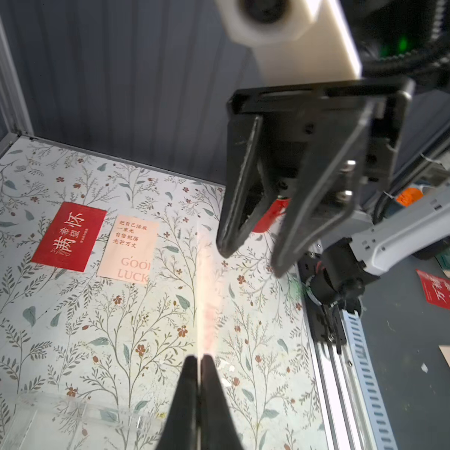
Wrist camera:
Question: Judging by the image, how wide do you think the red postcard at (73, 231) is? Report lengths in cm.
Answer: 9

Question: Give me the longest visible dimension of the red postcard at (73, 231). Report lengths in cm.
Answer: 14

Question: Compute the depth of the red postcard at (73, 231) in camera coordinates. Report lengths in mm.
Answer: 506

